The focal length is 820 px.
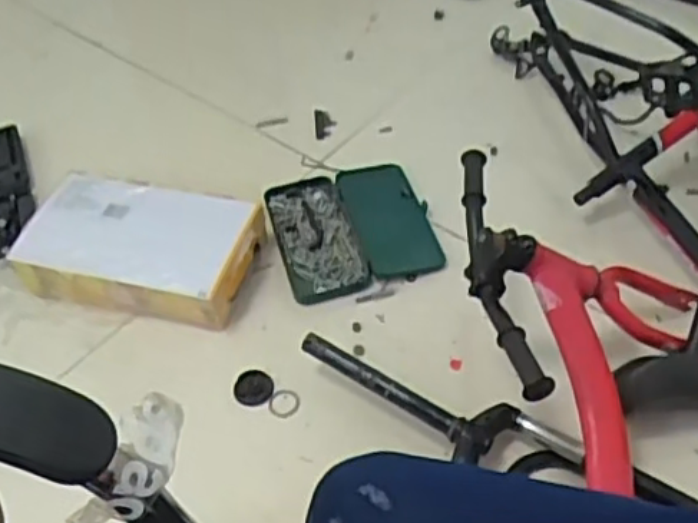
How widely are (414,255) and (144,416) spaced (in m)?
0.842

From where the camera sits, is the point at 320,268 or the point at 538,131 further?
the point at 538,131

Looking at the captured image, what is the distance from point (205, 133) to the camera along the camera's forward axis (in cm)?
162.6

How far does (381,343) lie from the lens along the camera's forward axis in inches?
46.51

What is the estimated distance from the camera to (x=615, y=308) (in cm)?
105.9

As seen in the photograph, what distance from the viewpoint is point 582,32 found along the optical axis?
1.419 m

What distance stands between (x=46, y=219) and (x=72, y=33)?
1.963 ft

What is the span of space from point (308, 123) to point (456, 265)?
1.368ft

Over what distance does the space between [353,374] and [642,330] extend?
374mm

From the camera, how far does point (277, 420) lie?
112.8 centimetres

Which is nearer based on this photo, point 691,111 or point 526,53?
point 691,111

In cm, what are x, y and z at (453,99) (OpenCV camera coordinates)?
(19.5, -30.2, 153.9)

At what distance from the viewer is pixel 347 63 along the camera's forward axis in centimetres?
162.6

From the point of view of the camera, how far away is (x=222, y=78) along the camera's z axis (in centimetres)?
150.8

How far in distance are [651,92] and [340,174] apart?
0.506 metres

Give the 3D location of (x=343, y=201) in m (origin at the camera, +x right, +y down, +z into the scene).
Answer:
(-0.010, -0.098, 1.339)

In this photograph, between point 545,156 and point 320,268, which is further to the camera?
point 545,156

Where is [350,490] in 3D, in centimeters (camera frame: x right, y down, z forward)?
(0.1, 14.1, 50.5)

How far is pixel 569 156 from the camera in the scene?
137.1 cm

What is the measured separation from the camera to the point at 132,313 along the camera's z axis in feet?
4.061

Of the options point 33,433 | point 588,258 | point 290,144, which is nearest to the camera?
point 33,433

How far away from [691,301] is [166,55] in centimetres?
104.4

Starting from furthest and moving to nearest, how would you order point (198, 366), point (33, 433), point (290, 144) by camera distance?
point (290, 144)
point (198, 366)
point (33, 433)
